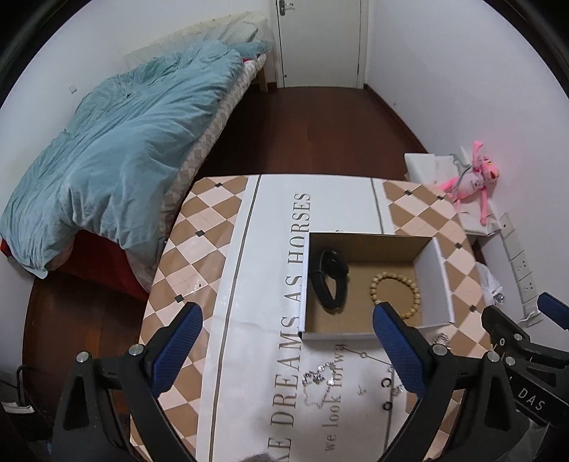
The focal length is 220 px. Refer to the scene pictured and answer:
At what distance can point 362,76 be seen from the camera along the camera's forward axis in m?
1.716

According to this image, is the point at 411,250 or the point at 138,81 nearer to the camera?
the point at 411,250

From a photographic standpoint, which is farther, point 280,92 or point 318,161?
point 280,92

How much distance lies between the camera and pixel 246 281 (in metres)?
0.307

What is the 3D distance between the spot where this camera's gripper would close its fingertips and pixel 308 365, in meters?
0.164

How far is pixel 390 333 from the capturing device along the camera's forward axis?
88 mm

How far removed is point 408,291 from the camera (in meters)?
0.276

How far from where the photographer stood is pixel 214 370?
0.239 meters

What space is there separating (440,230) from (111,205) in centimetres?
59.2

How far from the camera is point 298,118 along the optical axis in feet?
4.724

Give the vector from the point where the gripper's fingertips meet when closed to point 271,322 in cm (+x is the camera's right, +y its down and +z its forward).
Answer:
(-1.8, 7.1, 14.3)

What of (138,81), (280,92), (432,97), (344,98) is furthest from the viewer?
(280,92)

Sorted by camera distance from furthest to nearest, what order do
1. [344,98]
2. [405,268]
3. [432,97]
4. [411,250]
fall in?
[344,98], [432,97], [405,268], [411,250]

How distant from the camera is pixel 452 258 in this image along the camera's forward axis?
0.297 metres

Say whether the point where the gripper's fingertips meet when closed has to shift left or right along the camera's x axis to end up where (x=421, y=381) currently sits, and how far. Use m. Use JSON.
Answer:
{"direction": "right", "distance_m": 0.049}

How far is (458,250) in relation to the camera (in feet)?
0.998

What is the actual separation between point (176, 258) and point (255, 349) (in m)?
0.199

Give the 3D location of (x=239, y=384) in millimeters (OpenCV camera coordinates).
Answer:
(-58, 180, 228)

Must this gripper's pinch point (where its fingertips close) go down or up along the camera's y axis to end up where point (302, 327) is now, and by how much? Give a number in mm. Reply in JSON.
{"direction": "down", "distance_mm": 49}

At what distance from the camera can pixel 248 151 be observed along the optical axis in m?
1.226

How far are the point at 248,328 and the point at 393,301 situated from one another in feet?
0.665

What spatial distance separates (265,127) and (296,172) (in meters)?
0.575

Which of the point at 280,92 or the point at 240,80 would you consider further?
the point at 280,92

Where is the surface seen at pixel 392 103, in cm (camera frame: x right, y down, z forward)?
(87.6, -114.1, 137.4)

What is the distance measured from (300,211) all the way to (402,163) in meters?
1.097

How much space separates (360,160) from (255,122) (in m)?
0.846

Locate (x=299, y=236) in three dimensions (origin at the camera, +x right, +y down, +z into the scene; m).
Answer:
(0.021, -0.008, 0.343)
